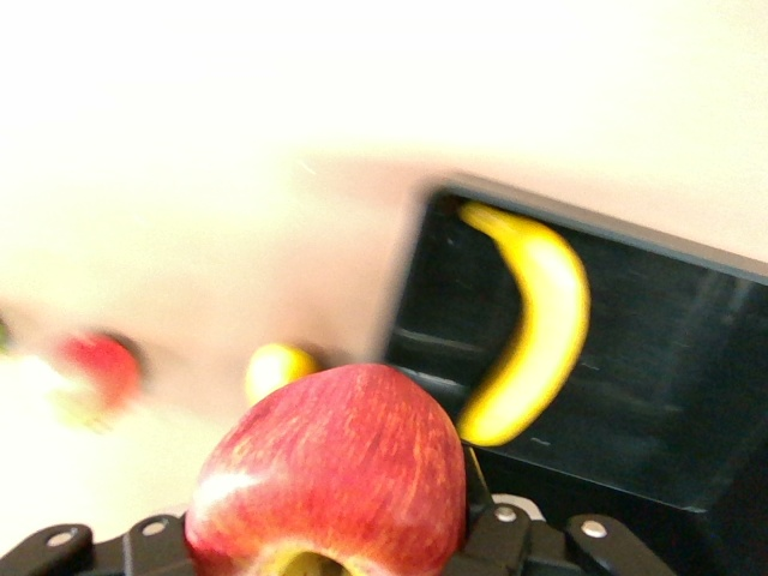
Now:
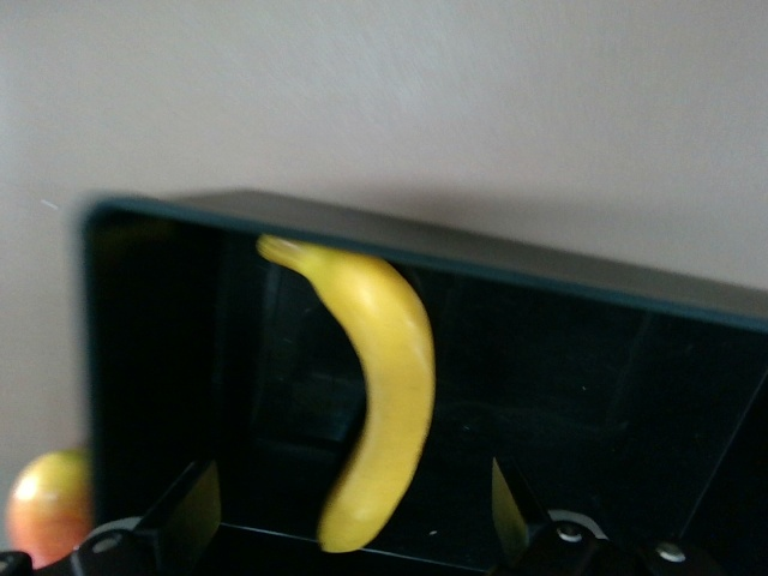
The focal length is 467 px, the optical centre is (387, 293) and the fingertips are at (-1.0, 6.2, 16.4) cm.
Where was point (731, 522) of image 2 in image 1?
out of view
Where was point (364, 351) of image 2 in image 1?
[533, 295]
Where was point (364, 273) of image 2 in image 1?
[543, 237]
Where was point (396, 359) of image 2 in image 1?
[558, 304]
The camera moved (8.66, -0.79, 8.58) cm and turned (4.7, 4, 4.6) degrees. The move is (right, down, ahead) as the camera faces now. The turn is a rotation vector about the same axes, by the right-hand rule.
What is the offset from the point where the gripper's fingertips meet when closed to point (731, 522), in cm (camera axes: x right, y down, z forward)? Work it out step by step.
Same point in image 1: out of view, so can't triangulate
Estimated depth ≈ 26.3 cm
Right of the camera ≈ 19.6 cm
Down from the camera ≈ 13.1 cm
Offset = (right, down, depth) - fingertips = (19.6, 13.1, 26.3) - (-1.0, 6.2, 16.4) = (20.6, 6.9, 9.9) cm
Between the fingers? no
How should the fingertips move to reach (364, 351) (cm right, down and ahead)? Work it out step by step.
Same point in image 1: (533, 295)
Lens distortion: small
Without the rotation = (533, 295) rotated by (-4.7, -4, -4.6) degrees = (499, 323)
Parallax in x = 499 - 364 = 135 px
Pixels from centre = 499 - 387 = 112 px
Depth = (focal length * move right - pixels from centre * move ahead) / parallax = (467 * 8.66 - 112 * 8.58) / 135 = (4044.22 - 960.96) / 135 = 3083.26 / 135 = 22.8 cm
Right of the camera = (x - centre x) * depth / focal length = (364 - 387) * 22.8 / 467 = -1.1 cm
Down from the camera = (y - centre y) * depth / focal length = (351 - 293) * 22.8 / 467 = 2.8 cm
Offset = (right, down, depth) - fingertips = (-1.1, 2.8, 22.8) - (-1.0, 6.2, 16.4) = (-0.1, -3.4, 6.4) cm
Between the fingers? no
